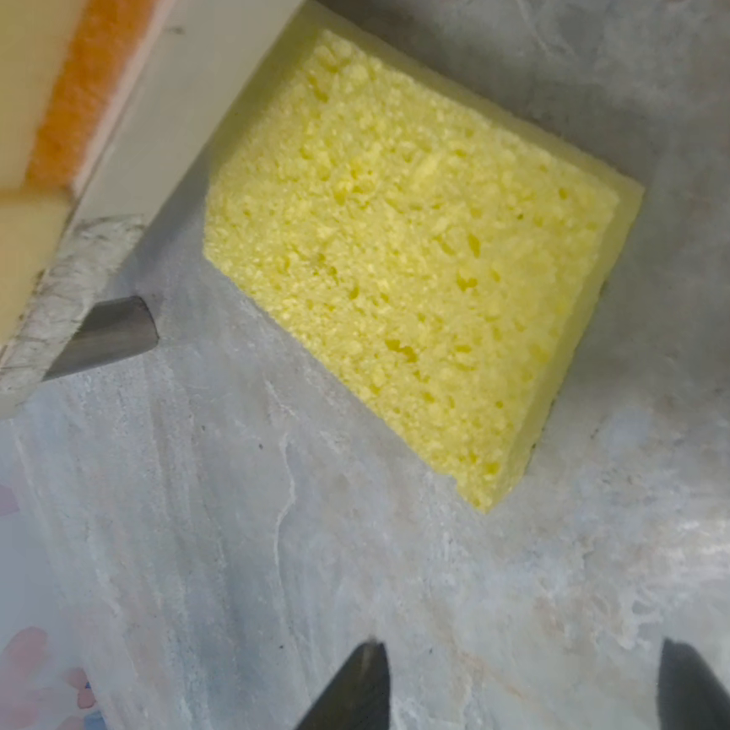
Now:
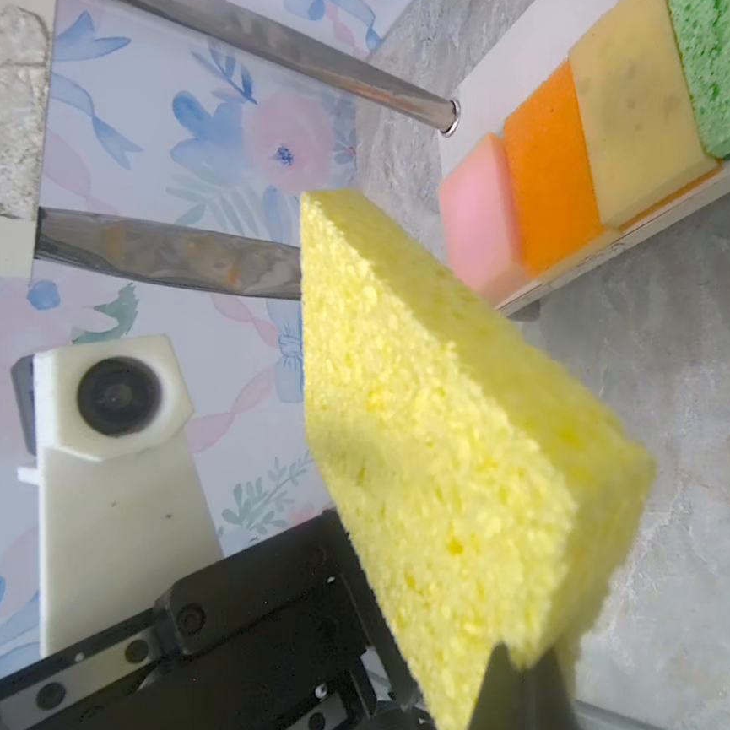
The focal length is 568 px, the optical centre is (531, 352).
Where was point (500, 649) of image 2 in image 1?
moved
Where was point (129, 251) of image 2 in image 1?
out of view
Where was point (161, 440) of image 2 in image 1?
moved
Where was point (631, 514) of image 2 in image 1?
moved
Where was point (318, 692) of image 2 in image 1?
moved
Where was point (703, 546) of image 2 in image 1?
out of view
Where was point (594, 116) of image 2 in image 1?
out of view
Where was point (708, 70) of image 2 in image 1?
out of view
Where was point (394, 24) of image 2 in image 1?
out of view
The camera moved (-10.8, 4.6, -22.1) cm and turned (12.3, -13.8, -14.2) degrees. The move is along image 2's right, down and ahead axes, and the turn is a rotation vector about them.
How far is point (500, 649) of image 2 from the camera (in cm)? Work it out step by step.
In image 1: it moved, so can't triangulate
Depth by eye: about 9.0 cm
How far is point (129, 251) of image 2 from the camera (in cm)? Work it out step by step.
In image 1: out of view, so can't triangulate
Depth by eye: about 30.6 cm
